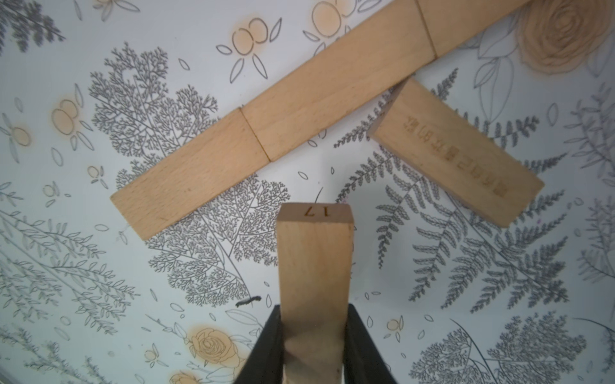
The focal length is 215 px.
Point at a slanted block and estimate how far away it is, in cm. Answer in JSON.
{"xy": [455, 149], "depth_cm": 9.1}
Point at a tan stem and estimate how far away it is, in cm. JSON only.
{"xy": [300, 109], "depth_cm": 8.8}
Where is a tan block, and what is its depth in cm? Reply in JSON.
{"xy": [316, 260], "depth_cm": 7.3}
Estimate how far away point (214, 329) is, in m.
0.14
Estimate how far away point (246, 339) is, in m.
0.14
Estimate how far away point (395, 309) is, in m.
0.13
